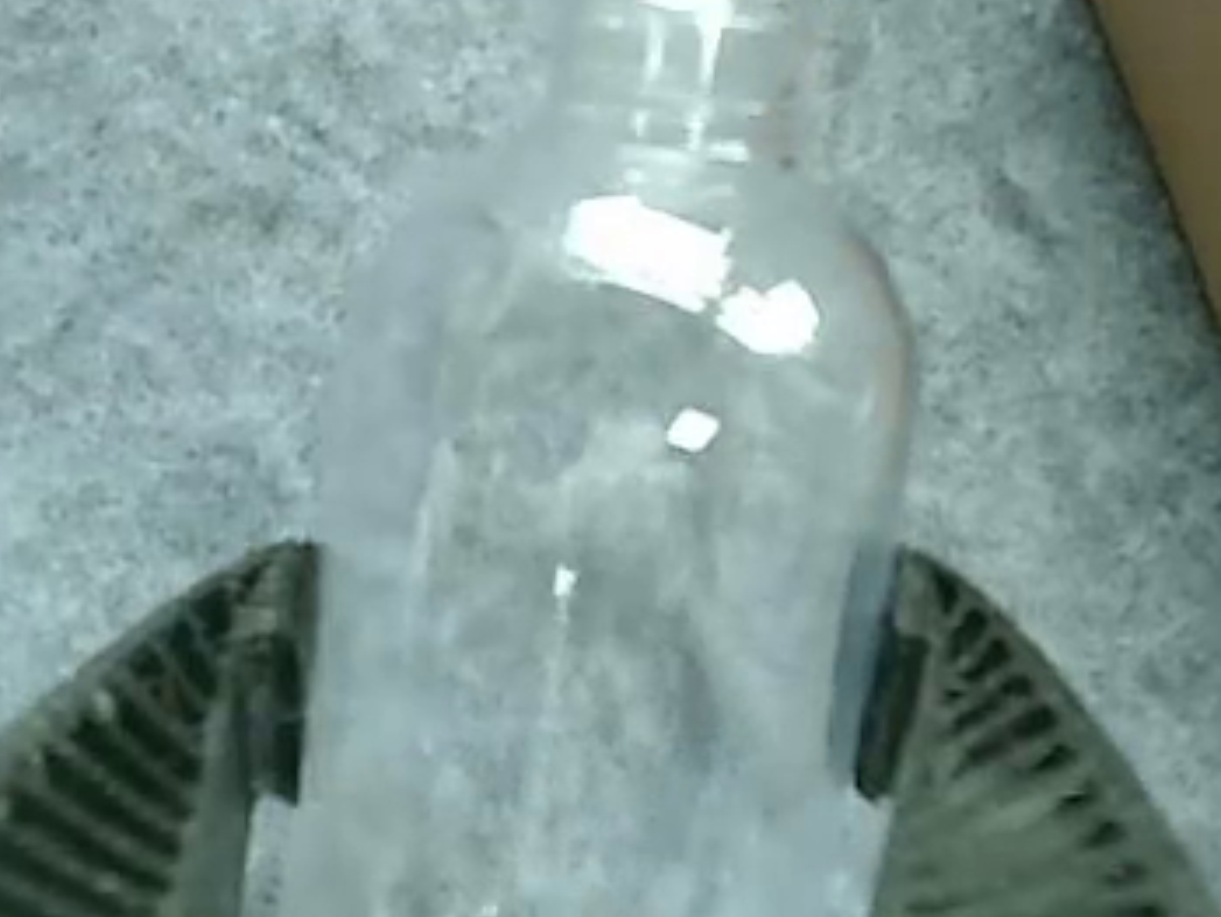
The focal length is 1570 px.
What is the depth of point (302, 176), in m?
0.184
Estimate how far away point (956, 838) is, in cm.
9.5
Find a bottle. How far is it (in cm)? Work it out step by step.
Position in the image: (620, 404)
Opposite edges: (323, 507), (885, 577)
Size in the image = √((885 - 323)² + (577 - 507)²) = 566 px
Real size ≈ 4.4 cm
Depth = focal length · real size / size in the image = 1570 · 4.4 / 566 = 12.2 cm
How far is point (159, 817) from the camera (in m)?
0.096
